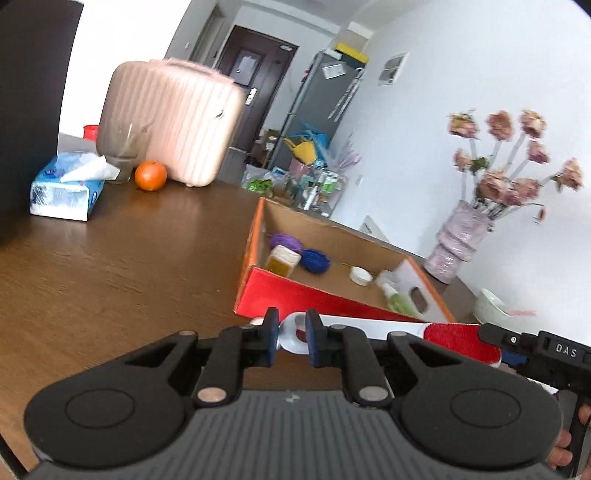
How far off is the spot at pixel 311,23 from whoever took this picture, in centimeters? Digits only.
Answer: 339.0
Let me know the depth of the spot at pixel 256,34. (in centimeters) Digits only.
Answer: 362.4
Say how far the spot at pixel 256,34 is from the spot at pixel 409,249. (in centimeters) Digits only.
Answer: 446.7
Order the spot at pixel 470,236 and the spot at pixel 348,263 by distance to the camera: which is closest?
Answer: spot at pixel 348,263
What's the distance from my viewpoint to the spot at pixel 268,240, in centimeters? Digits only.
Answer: 50.2
